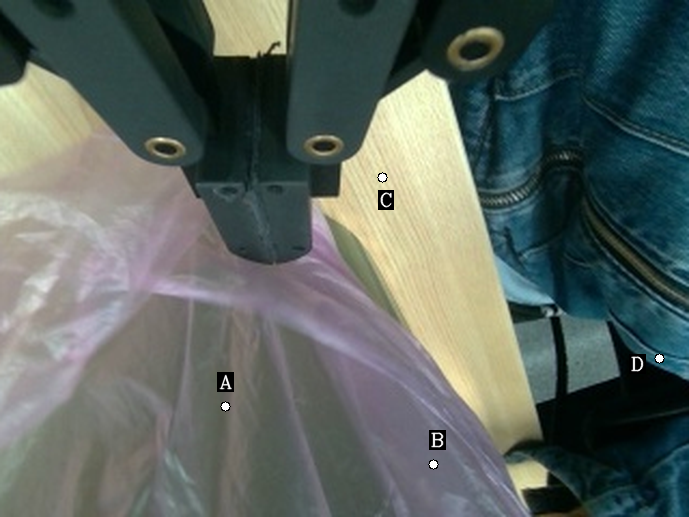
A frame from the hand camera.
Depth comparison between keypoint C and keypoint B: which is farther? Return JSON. {"result": "keypoint C"}
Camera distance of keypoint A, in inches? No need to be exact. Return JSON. {"result_in": 5}
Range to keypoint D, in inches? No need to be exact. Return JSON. {"result_in": 9}
